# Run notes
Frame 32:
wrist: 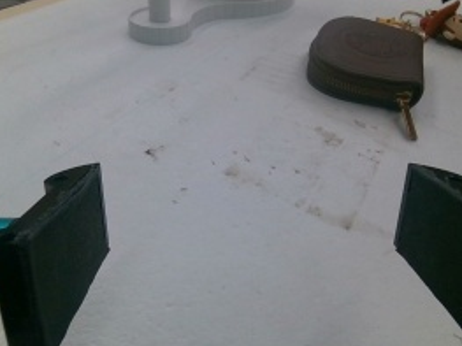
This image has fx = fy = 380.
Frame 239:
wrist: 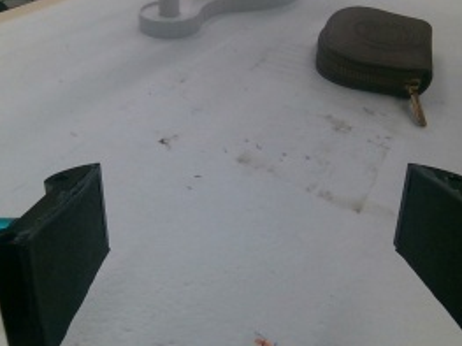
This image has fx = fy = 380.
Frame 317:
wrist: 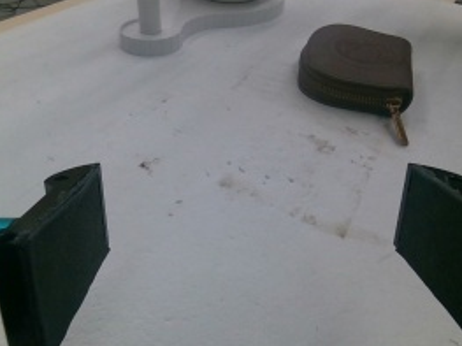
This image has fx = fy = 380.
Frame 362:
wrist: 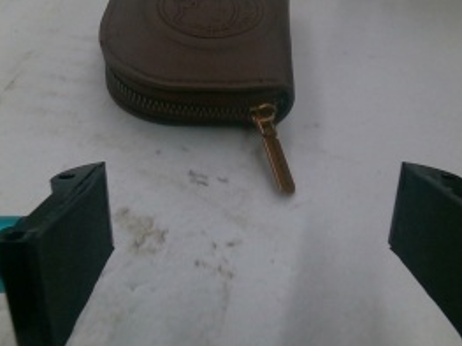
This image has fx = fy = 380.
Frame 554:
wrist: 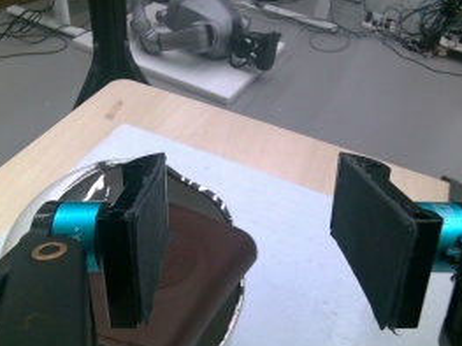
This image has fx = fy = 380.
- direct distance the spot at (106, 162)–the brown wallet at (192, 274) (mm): 86
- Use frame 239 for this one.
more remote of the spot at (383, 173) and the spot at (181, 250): spot at (383, 173)
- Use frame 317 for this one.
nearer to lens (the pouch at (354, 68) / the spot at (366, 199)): spot at (366, 199)
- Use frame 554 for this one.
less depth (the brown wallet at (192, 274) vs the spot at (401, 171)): brown wallet at (192, 274)
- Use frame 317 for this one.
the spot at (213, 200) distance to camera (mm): 211
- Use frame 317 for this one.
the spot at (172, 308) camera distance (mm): 160
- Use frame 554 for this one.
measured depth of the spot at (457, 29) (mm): 2448
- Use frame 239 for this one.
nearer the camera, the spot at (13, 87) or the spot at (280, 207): spot at (280, 207)
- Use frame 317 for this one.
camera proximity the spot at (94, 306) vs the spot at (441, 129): spot at (94, 306)
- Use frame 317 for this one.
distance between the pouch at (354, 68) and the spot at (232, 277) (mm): 195
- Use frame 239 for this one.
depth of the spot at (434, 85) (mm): 308
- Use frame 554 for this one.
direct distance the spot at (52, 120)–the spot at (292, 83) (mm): 1106
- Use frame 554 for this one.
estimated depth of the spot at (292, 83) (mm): 1883
